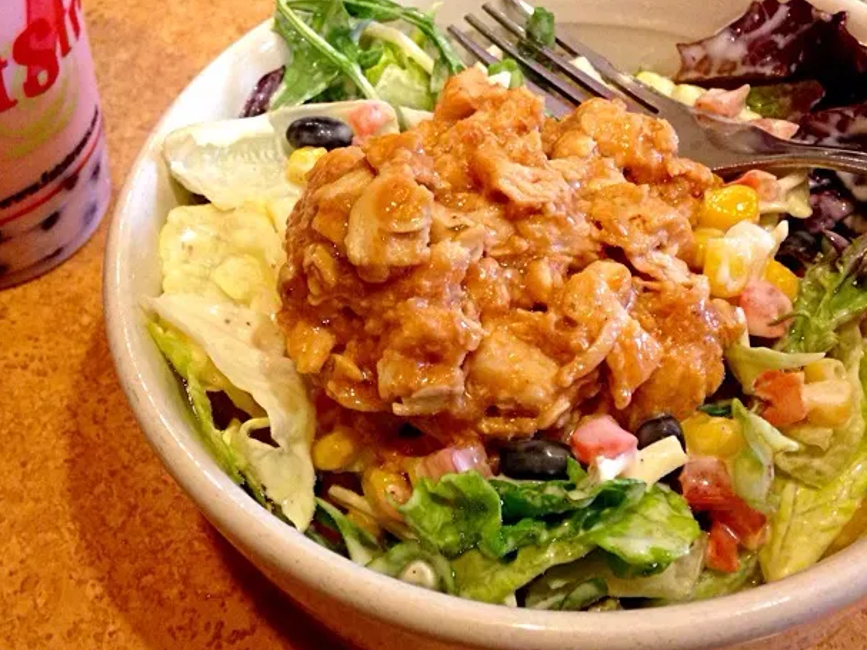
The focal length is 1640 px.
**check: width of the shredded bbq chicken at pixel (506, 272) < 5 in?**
Yes.

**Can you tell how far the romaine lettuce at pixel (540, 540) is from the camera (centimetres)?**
28.3 cm.

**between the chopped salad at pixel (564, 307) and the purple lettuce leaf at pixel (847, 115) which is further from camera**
The purple lettuce leaf.

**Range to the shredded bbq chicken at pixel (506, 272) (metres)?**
0.295 m.

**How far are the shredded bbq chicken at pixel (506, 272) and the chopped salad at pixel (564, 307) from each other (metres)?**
0.013 m.

